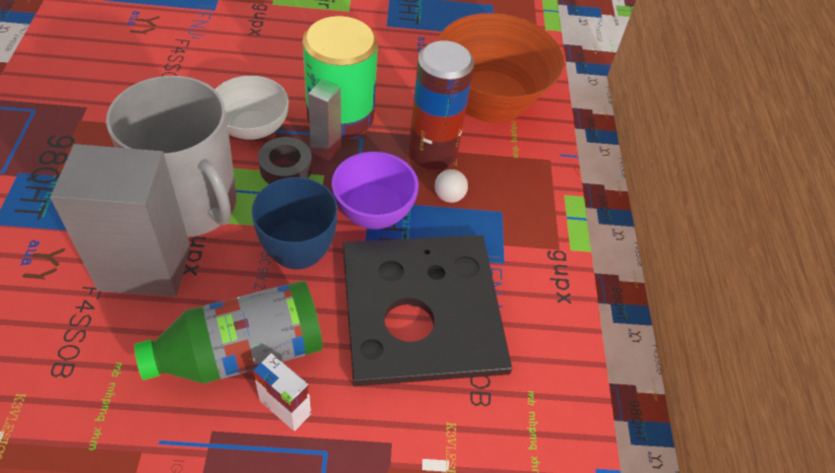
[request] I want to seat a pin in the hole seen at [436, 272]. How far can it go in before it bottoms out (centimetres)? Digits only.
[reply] 0.8
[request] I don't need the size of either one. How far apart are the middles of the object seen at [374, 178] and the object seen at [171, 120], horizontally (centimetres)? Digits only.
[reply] 18.3
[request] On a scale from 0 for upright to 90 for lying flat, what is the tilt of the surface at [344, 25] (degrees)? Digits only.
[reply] 90
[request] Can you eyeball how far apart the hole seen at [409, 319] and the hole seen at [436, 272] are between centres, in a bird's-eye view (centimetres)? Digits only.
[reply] 5.7
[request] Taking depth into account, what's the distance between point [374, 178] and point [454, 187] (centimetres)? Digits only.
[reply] 8.6
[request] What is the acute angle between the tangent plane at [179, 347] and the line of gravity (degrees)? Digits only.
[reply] 51
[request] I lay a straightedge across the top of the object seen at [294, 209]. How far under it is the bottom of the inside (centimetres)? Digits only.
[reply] 5.1
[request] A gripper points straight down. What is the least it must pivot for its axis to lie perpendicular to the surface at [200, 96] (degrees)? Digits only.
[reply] 89
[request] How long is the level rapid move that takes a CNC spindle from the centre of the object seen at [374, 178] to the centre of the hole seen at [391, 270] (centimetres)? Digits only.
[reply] 8.8
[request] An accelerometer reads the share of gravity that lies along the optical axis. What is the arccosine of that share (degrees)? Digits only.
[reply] 37
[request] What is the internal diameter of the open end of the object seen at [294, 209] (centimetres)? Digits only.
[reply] 7.3
